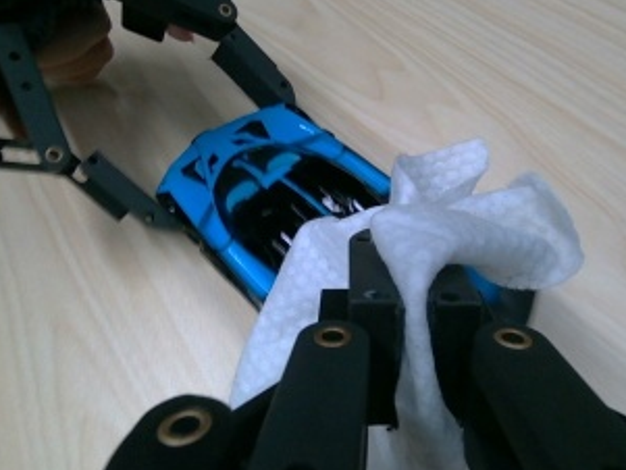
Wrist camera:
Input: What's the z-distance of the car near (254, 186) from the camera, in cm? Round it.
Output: The car near (254, 186) sits about 17 centimetres away.
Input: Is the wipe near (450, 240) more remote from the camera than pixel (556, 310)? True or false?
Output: False.
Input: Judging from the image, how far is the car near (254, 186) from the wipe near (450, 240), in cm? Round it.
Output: Best guess: 10 centimetres.
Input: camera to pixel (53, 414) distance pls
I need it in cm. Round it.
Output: It's roughly 16 centimetres from the lens.
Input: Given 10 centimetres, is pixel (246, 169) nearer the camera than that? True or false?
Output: False.
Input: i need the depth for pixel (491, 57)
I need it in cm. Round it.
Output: The depth is 22 centimetres.
